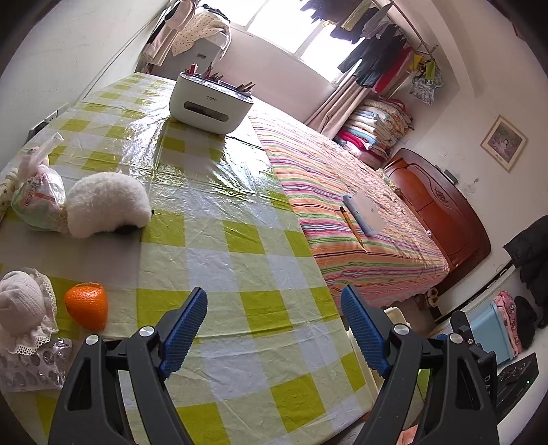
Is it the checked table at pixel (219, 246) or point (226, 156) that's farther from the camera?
point (226, 156)
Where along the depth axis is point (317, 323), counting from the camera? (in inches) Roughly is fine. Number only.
10
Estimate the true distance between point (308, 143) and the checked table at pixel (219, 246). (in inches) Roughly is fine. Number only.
35
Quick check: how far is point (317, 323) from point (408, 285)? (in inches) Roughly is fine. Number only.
37
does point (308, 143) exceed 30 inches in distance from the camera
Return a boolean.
true
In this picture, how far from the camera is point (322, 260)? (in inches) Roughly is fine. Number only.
16
